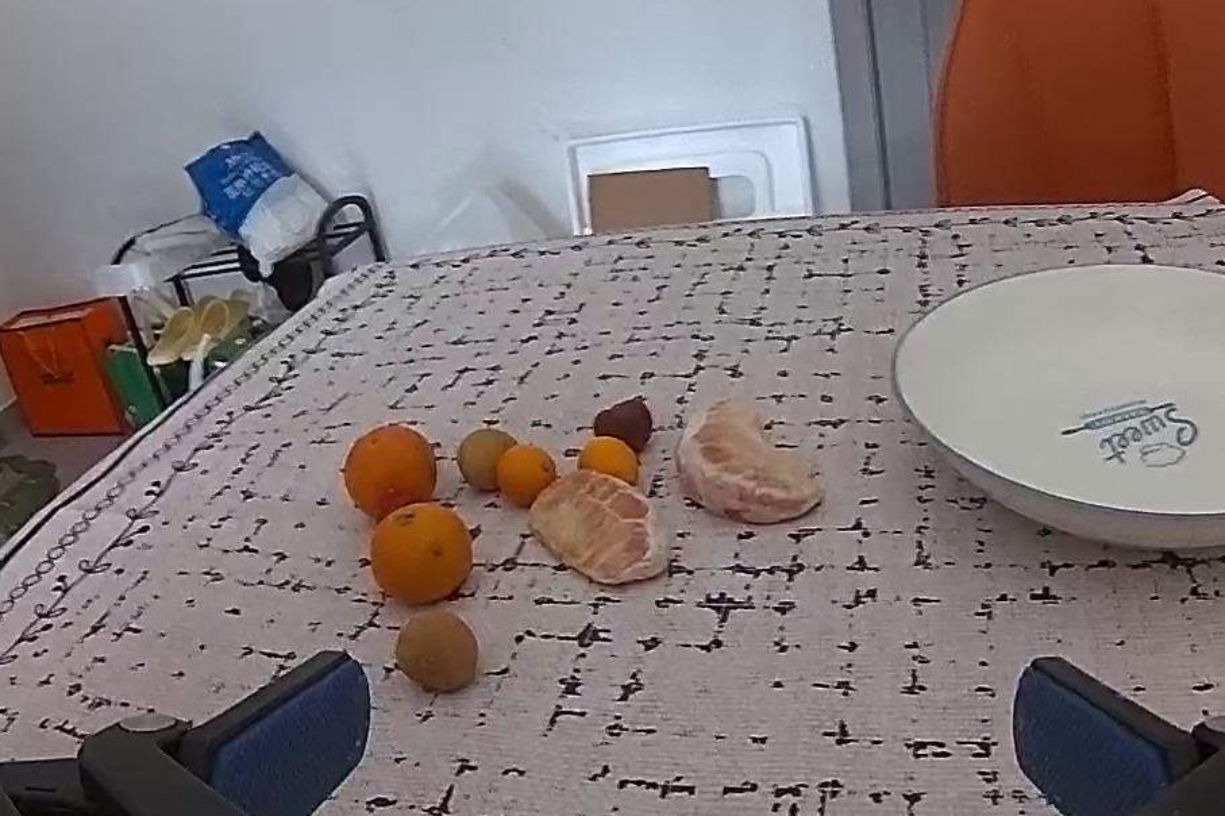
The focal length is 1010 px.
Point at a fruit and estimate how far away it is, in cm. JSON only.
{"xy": [422, 543], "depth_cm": 35.2}
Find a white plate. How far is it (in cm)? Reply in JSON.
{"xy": [1118, 403], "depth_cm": 40.0}
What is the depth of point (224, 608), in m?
0.37
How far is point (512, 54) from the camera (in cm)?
187.3
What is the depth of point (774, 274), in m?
0.58
